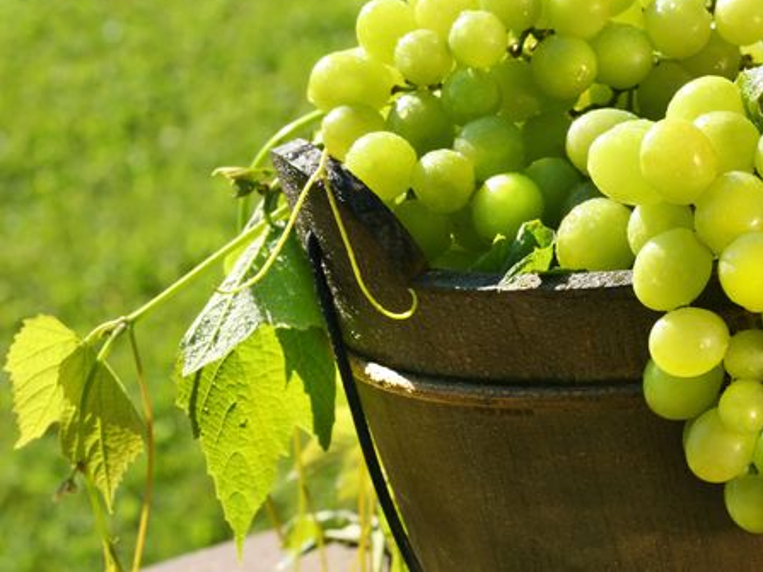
Roughly how far is the grape leaf at (260, 412) from point (234, 455) in the actual scene? Tell me briefly. -> Roughly 0.5 in in a straight line.
Work out which of the grape leaf at (260, 412) and point (610, 366) is closer to the camera. Tell me briefly. -> Point (610, 366).
Of point (234, 455) and point (613, 325), which sits deeper in the scene? Tell me briefly. -> Probably point (234, 455).
Guess how far point (413, 144) is from the lens. Tell me briefly. -> 23.8 in, roughly.
Measure how far point (613, 325) and point (413, 144) are from each other. Tell me briefly. -> About 3.6 in.
